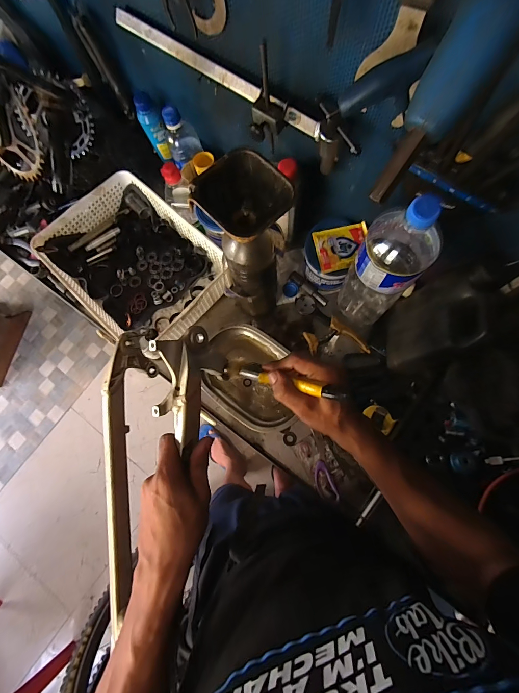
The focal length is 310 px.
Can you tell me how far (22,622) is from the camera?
124.6cm

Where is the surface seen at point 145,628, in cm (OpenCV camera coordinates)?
(-10.6, 26.0, 28.5)

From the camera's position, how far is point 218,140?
59.0cm

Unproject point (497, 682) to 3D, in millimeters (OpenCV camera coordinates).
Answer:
(134, 189, 173)

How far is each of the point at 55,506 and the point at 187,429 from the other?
1402 millimetres

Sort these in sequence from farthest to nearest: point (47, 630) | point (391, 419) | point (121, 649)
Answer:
1. point (47, 630)
2. point (391, 419)
3. point (121, 649)

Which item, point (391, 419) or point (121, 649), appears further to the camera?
point (391, 419)

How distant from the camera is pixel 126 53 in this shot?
1.793 feet

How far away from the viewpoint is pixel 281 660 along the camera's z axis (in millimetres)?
225

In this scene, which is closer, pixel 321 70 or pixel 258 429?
pixel 321 70

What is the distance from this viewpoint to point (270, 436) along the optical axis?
56.3 centimetres

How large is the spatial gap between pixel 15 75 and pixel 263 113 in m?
0.315

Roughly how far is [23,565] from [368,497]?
1578 millimetres

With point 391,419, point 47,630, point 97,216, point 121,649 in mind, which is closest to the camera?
point 121,649

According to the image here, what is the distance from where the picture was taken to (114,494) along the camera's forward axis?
43.5 centimetres

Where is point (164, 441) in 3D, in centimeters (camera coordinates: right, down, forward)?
(-10.9, 10.8, 35.3)

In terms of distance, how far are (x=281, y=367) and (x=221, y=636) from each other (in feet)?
0.904

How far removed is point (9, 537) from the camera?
1.329m

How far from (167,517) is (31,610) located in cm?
156.7

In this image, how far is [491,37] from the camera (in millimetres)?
125

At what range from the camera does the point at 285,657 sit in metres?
0.227

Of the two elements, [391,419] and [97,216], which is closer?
[391,419]

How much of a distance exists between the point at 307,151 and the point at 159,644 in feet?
2.136
